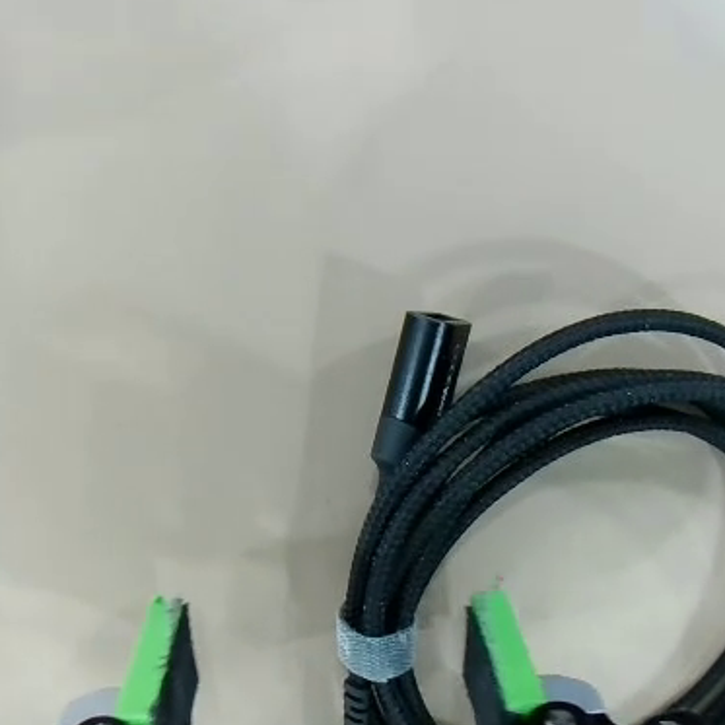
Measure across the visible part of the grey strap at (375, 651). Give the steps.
Real size ≈ 1.6 cm
Opposite edges: (338, 649), (414, 655)
Apparent size = √((414 − 338)² + (655 − 649)²) = 76 px
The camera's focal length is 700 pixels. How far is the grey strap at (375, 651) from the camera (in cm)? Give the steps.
Distance = focal length × real size ÷ apparent size = 700 × 1.6 ÷ 76 = 14.7 cm
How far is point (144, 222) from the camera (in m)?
0.144
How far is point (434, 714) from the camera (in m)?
0.171
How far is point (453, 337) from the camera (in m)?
0.137
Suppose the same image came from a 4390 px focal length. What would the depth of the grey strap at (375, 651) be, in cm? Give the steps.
Distance = focal length × real size ÷ apparent size = 4390 × 1.6 ÷ 76 = 92.4 cm
